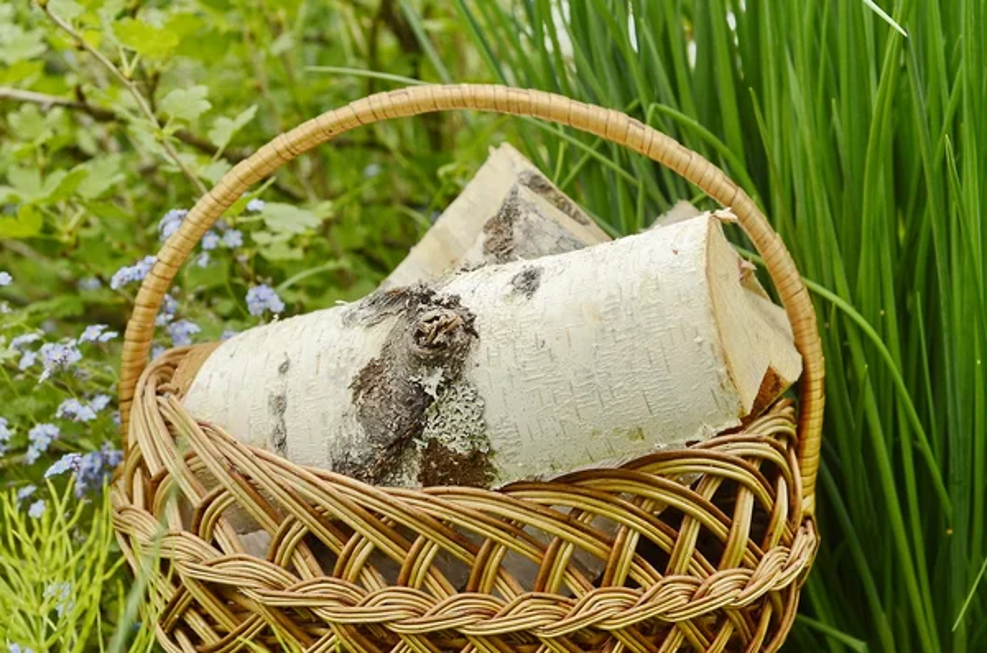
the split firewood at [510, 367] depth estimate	809mm
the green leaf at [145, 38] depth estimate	1061mm
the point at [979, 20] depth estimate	866mm
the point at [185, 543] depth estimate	836mm
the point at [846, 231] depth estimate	945mm
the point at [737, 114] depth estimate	989mm
